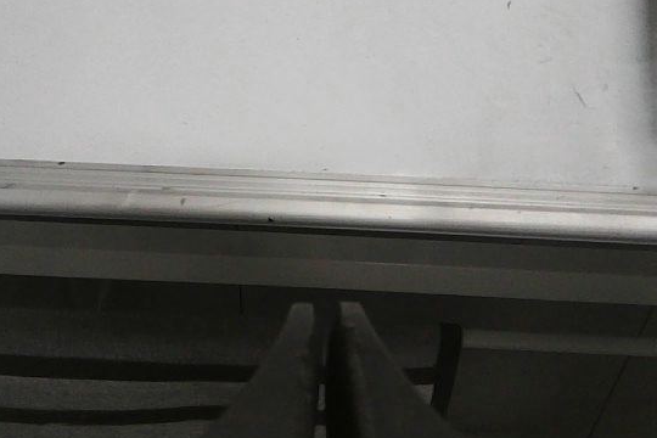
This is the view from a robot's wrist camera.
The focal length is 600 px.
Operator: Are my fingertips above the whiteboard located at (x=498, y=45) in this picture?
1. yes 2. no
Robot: 2
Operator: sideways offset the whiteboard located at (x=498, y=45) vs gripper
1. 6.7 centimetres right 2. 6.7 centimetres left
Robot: 1
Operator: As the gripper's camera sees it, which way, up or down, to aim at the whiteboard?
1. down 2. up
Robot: 2
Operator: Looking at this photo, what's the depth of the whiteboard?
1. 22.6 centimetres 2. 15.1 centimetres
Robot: 1
